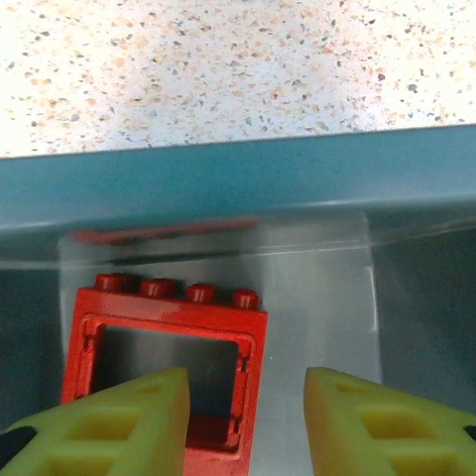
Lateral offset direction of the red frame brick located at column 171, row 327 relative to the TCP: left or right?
left
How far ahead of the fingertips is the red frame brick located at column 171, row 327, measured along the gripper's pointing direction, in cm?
3.3
